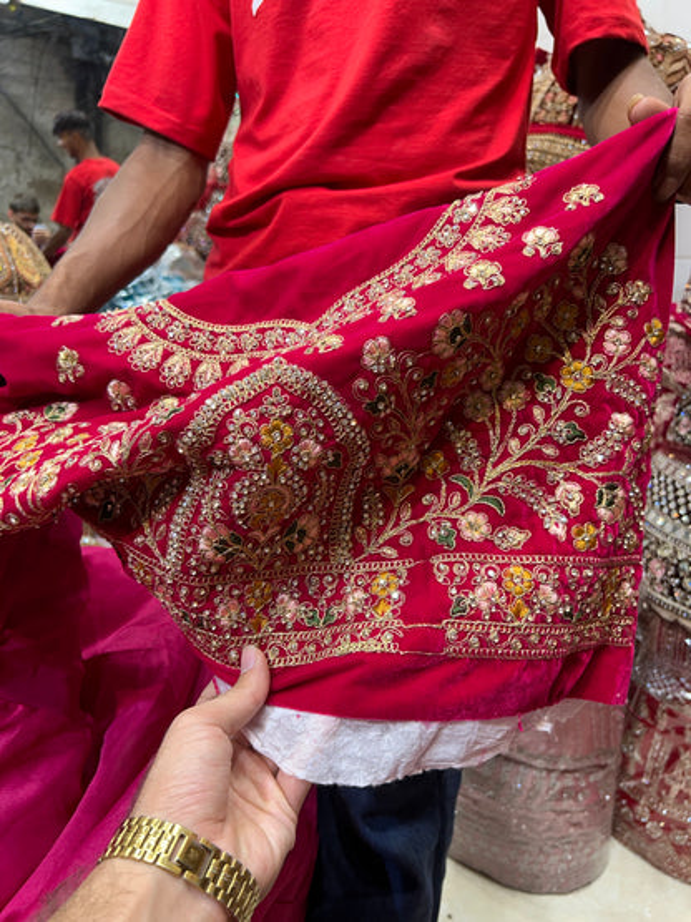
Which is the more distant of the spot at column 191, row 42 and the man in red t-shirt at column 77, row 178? man in red t-shirt at column 77, row 178
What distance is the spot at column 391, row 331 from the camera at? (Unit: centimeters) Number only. 101.8
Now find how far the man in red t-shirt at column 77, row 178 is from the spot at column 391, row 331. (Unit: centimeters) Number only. 363.8
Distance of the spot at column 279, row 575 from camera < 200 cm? yes
